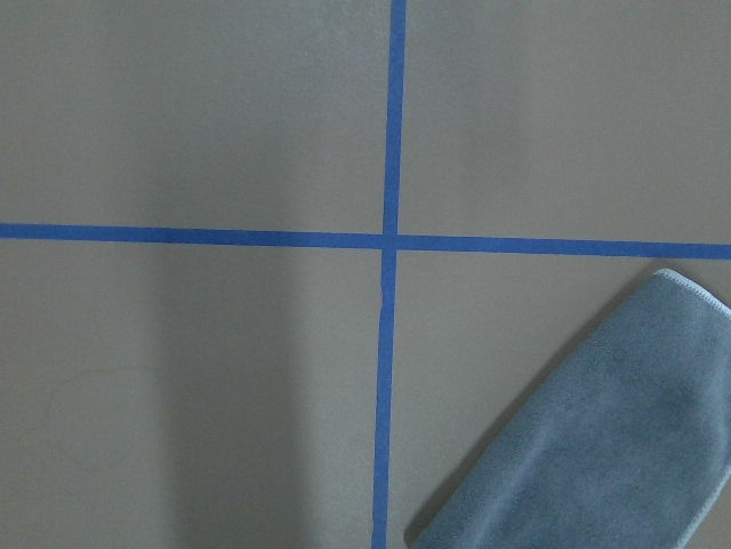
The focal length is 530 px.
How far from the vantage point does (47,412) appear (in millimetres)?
358

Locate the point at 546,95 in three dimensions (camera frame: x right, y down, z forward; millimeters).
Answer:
(117, -116, 345)

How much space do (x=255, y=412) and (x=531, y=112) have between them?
27.1 cm

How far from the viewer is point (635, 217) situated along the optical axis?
350 mm

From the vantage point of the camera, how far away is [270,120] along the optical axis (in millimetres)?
346

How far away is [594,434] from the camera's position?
1.166 ft

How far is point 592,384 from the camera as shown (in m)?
0.351

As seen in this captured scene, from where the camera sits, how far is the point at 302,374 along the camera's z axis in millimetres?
356

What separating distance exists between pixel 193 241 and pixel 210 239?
0.011 m

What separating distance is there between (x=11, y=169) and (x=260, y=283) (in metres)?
0.181

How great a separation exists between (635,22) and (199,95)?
28.8 centimetres

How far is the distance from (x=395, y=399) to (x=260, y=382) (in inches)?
3.61

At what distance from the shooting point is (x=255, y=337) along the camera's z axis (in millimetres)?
355

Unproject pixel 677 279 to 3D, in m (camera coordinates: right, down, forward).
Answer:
(0.206, 0.004, 0.349)

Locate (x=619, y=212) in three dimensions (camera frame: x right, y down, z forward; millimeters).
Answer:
(167, -40, 350)

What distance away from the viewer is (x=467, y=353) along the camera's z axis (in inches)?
14.00

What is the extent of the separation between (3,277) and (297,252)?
19.8 cm

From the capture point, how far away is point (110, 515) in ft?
1.188
